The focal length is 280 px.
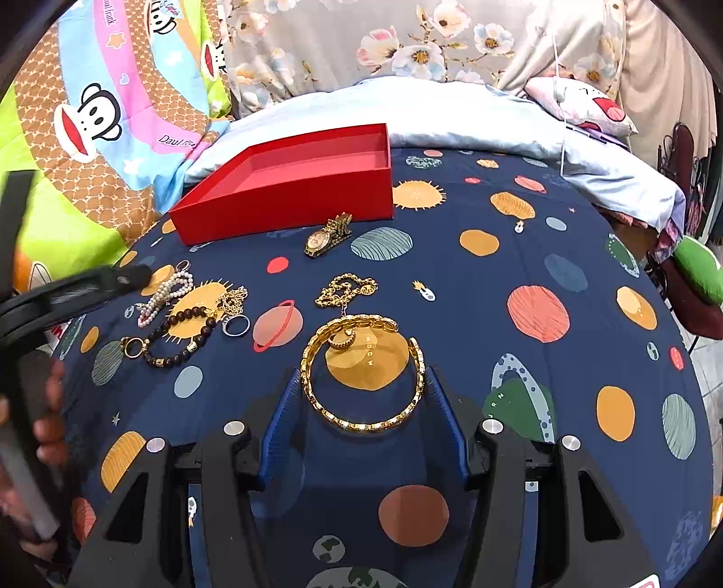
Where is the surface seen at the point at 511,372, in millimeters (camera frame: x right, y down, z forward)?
(80, 37, 133)

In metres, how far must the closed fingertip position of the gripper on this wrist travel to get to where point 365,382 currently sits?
0.014

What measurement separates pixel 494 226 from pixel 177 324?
0.286 meters

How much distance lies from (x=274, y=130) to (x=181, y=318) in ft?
1.684

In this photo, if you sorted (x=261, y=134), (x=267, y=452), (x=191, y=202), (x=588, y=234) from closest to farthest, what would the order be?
(x=267, y=452) < (x=588, y=234) < (x=191, y=202) < (x=261, y=134)

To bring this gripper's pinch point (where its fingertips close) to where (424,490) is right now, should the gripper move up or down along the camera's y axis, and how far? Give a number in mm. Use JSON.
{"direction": "down", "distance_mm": 45}

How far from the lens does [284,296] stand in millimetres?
196

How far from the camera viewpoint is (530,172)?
330 millimetres

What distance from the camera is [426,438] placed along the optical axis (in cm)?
11.9

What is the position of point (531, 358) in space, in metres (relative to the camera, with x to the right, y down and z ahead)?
(0.096, 0.031, 0.137)

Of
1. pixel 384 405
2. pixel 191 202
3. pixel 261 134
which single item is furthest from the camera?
pixel 261 134

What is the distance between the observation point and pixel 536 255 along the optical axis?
196 millimetres

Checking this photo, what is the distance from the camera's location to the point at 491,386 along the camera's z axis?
130 millimetres

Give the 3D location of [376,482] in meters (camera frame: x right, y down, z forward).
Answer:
(0.006, 0.079, 0.107)

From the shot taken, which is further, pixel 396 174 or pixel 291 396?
pixel 396 174

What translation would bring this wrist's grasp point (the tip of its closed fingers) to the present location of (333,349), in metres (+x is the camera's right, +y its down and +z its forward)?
(-0.019, -0.011, 0.031)

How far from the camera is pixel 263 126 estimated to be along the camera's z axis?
59.5 centimetres

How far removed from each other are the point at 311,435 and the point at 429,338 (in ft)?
0.275

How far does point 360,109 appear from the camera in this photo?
59.6cm

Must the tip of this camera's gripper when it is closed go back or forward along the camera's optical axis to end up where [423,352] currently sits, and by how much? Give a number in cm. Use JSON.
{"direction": "forward", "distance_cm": 2.2}

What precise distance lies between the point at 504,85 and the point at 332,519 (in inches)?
53.50

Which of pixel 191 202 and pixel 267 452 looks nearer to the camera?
pixel 267 452

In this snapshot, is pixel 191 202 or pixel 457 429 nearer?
pixel 457 429

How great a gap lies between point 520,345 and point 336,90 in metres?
1.251

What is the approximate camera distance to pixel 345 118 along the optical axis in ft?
1.656

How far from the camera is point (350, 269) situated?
0.207 meters

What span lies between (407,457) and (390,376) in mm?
44
